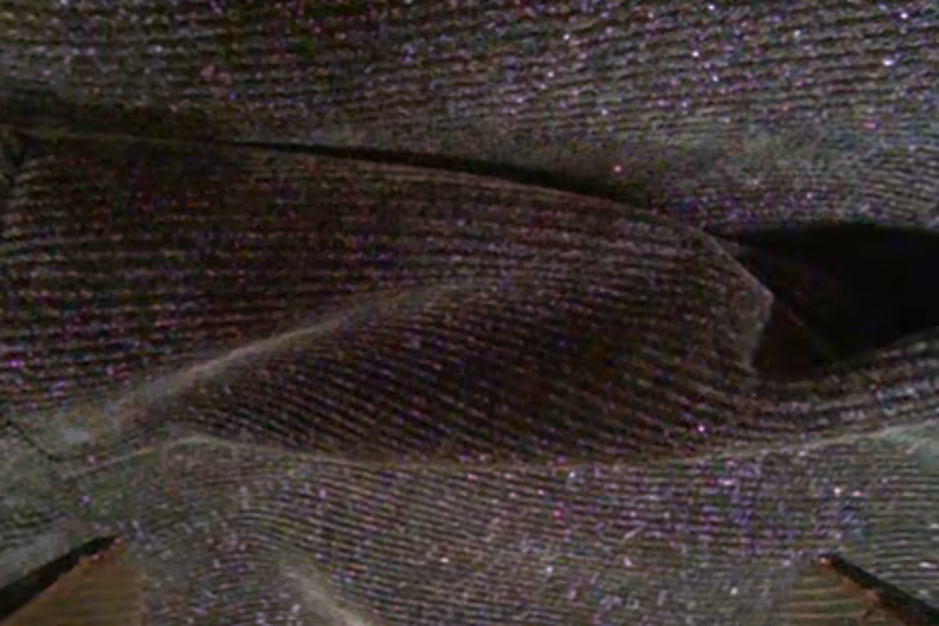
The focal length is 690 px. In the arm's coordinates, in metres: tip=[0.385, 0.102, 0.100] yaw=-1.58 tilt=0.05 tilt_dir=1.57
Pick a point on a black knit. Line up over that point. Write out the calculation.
Black knit: pixel (467, 335)
Where the gripper would land: (475, 444)
Error right in the picture: about -0.001 m
Error up in the picture: about 0.023 m
Picture right, in the arm's axes = (cos(yaw), sin(yaw)) = (cos(-1.58), sin(-1.58)) = (-0.009, -1.000)
Picture up, in the arm's axes = (-sin(yaw), cos(yaw)) = (1.000, -0.009)
Move = error right * picture right + error up * picture up = -0.001 * (-0.009, -1.000) + 0.023 * (1.000, -0.009) = (0.023, 0.001) m
New position = tip + move = (0.385, 0.102) + (0.023, 0.001) = (0.408, 0.103) m
Distance to move = sqrt(0.023^2 + 0.001^2) = 0.023 m
Lined up before moving (within 0.02 m)? 0.023 >= 0.02, so no
